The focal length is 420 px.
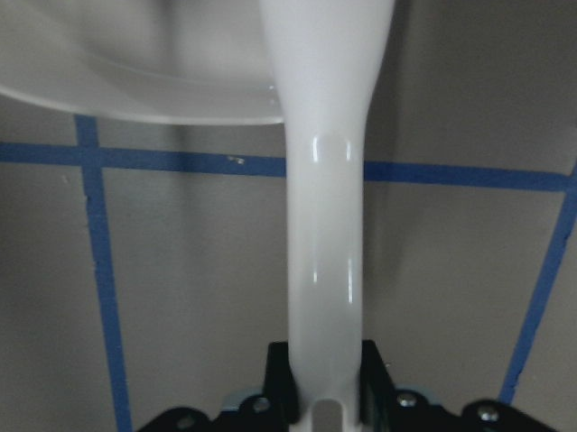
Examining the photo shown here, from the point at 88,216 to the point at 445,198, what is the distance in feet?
0.582

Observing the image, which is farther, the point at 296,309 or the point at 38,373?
the point at 38,373

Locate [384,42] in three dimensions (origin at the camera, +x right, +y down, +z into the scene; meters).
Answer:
(0.027, -0.049, 0.117)

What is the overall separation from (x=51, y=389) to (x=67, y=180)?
13.6cm

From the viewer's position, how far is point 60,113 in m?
0.189

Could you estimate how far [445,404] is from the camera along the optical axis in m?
0.259

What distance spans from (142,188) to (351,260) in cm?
12.5

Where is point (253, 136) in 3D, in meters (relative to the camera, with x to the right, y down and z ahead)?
(-0.016, -0.037, 0.194)

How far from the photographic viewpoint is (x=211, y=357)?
24.3 cm

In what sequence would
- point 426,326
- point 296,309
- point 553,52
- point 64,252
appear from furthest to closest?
1. point 426,326
2. point 64,252
3. point 553,52
4. point 296,309

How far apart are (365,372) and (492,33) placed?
15.0 centimetres

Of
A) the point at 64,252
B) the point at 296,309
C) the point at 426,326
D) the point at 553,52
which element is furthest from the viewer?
the point at 426,326

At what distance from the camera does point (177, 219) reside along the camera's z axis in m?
0.210

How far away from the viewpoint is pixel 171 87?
180mm

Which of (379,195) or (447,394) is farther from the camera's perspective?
(447,394)

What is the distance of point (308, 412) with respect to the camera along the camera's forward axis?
12.5 cm

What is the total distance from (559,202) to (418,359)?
11.5 centimetres

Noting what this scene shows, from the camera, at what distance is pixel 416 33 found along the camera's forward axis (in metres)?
0.179

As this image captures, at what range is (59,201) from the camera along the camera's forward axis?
206mm

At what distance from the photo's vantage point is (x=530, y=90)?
0.617 feet

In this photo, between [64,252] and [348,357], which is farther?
[64,252]

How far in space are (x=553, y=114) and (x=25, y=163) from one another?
0.812 ft

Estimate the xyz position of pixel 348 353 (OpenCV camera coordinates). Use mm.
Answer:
(18, 41, 123)
